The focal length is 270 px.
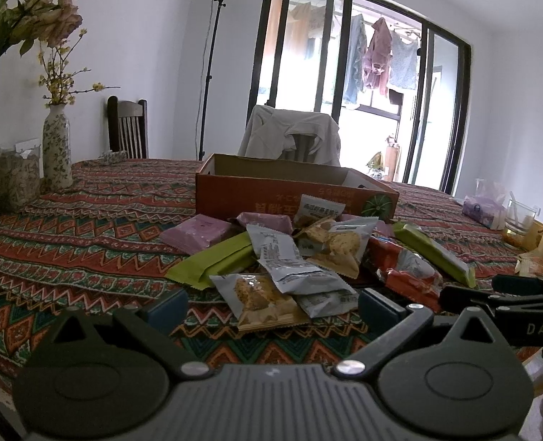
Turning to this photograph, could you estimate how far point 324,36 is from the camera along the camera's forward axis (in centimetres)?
193.2

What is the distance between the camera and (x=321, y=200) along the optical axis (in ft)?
1.147

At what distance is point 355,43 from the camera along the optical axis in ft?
7.683

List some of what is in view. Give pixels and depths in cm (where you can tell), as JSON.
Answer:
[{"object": "green bar", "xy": [219, 261], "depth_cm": 25.7}, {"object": "jar", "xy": [11, 180]}, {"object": "open orange cardboard box", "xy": [297, 198]}, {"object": "clear cookie packet", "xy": [262, 300]}]

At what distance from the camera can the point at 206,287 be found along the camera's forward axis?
0.228m

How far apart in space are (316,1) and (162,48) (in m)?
1.643

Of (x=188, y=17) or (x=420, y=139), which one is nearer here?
(x=188, y=17)

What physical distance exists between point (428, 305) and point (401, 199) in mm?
530

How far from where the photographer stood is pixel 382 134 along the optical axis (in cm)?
387.2

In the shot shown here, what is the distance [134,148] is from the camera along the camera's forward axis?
1.095 m

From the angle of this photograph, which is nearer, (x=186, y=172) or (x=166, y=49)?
(x=186, y=172)

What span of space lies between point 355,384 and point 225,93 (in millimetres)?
2186

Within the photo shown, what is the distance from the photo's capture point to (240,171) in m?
0.594

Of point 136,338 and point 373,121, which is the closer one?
point 136,338

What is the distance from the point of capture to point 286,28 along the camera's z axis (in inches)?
77.15

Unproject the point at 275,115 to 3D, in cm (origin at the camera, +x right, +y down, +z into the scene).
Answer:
(2.2, -55.8, 135.4)

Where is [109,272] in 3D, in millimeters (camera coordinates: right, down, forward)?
(-170, 54, 240)

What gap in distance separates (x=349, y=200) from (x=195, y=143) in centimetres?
174.5
